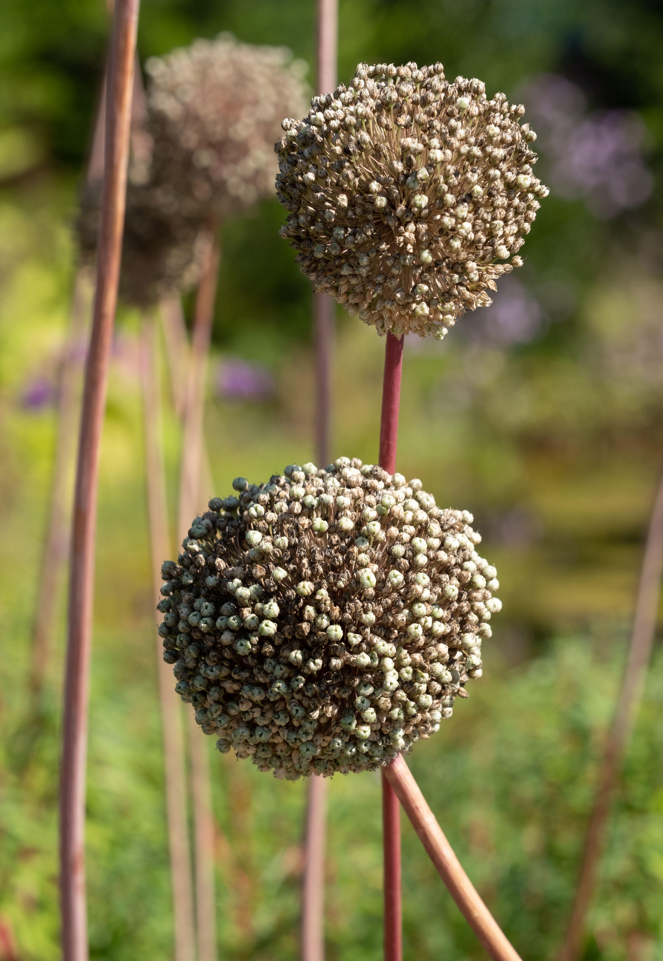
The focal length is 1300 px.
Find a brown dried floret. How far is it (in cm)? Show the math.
Pixel: (326, 616)
Endpoints: (176, 674), (481, 558)
Apparent span = √((481 − 176)² + (674 − 558)²) = 326 px
True span ≈ 7.3 cm
Depth = focal length × true span / apparent span = 1300 × 7.3 / 326 = 29.1 cm
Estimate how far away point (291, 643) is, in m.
0.290
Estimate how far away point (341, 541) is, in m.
0.292
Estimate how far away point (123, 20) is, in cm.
31.0
